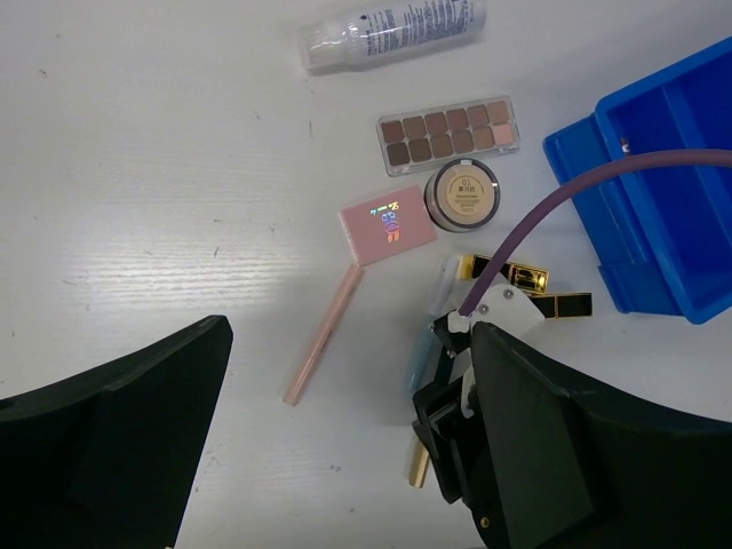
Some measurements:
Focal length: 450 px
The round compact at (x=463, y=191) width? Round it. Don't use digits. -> seven centimetres
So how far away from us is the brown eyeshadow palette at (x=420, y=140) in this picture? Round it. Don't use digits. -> forty centimetres
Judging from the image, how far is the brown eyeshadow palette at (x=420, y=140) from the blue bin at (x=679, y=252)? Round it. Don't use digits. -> twenty-nine centimetres
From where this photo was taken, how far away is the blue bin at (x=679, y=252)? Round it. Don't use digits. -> forty-four centimetres
